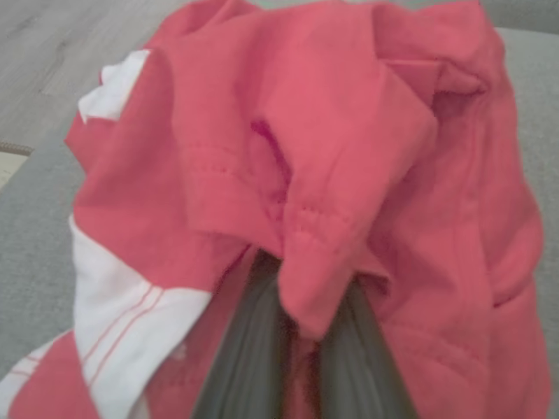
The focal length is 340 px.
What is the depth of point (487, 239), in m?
0.095
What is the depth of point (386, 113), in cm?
7.9
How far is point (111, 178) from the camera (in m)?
0.104
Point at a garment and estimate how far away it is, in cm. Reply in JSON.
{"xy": [342, 145], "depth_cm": 7.4}
